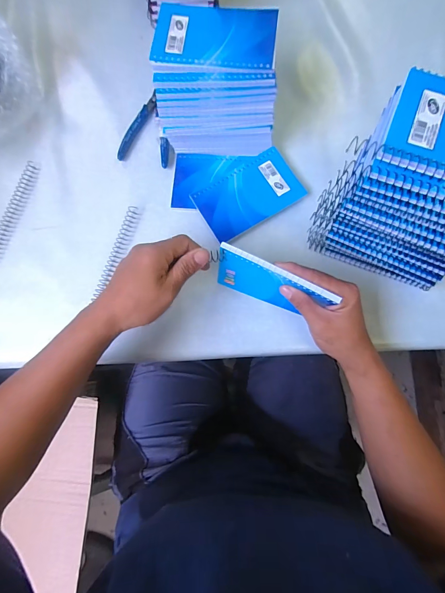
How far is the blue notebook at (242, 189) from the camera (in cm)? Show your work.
Endpoints: (205, 222), (290, 169)
Physical size ≈ 13.1 cm
Size in pixels = √((290 - 205)² + (222 - 169)²) = 100 px
Focal length ≈ 300 px
Distance = focal length · physical size / size in pixels = 300 · 13.1 / 100 = 39.3 cm
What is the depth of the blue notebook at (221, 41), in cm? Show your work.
Endpoints: (153, 36), (275, 43)
Physical size ≈ 13.2 cm
Size in pixels = √((275 - 153)² + (43 - 36)²) = 122 px
Distance = focal length · physical size / size in pixels = 300 · 13.2 / 122 = 32.5 cm
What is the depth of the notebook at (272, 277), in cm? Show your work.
Endpoints: (218, 251), (339, 304)
Physical size ≈ 14.6 cm
Size in pixels = √((339 - 218)² + (304 - 251)²) = 132 px
Distance = focal length · physical size / size in pixels = 300 · 14.6 / 132 = 33.2 cm
